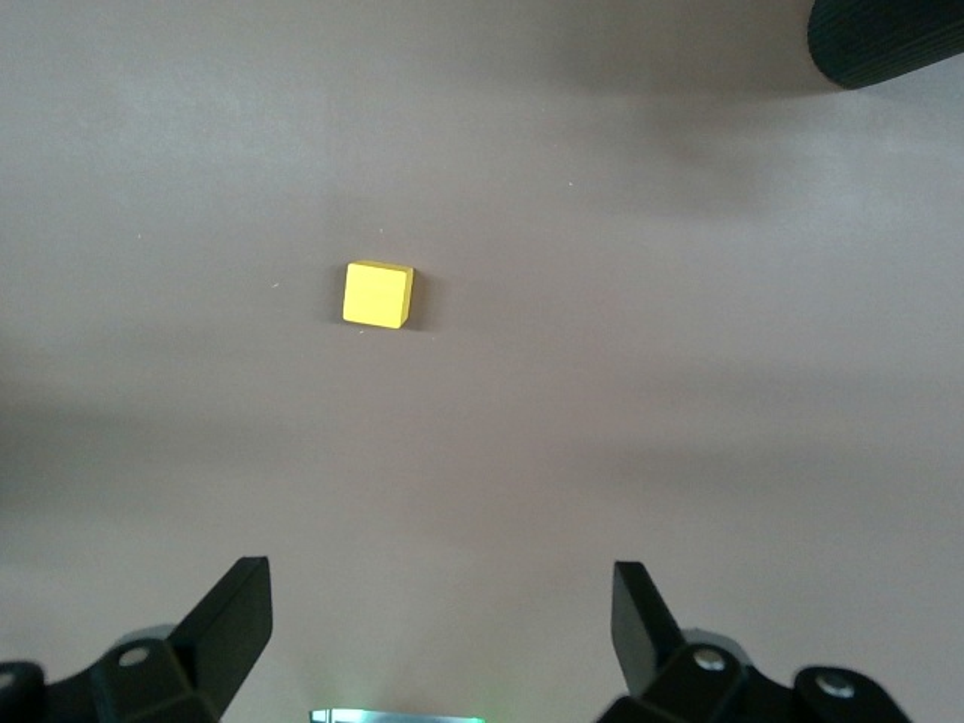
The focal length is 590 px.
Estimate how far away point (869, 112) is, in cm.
49.6
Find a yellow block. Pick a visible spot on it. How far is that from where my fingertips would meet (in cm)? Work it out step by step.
Where the fingertips would meet: at (447, 576), depth ~ 16.4 cm
Yellow block: at (377, 286), depth ~ 49.0 cm
Forward = object depth - fingertip depth = 49.0 - 16.4 = 32.6 cm
Right of the fingertips ~ -8.0 cm
Down from the fingertips ~ -12.4 cm
Distance = sqrt(forward**2 + right**2 + down**2) = sqrt(32.6**2 + (-8.0)**2 + (-12.4)**2) = 35.8 cm
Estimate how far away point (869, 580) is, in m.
0.60
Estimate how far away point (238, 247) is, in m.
0.53
